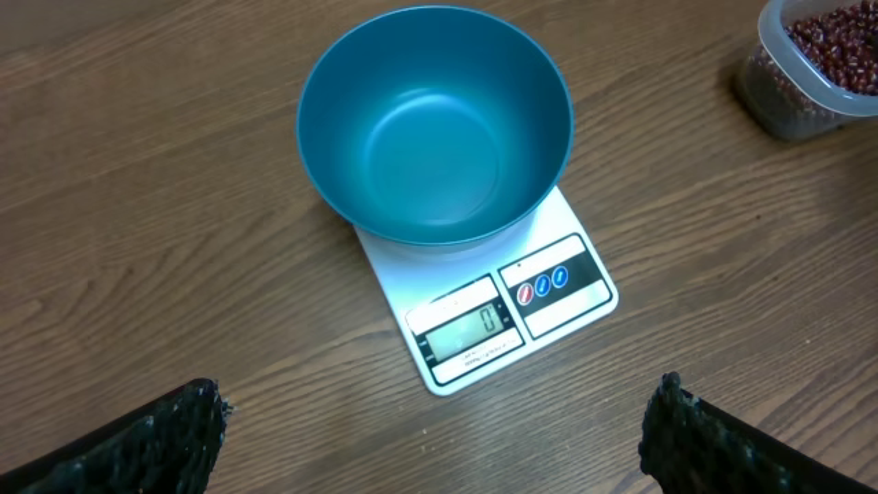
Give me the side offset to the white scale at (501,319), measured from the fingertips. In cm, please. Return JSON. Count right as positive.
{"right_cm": 4.3}
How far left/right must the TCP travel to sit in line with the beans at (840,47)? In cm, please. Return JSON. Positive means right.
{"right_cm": 30.7}
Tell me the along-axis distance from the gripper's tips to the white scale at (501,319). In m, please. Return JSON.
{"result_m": 0.190}
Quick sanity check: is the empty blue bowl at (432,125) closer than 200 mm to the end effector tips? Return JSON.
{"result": false}
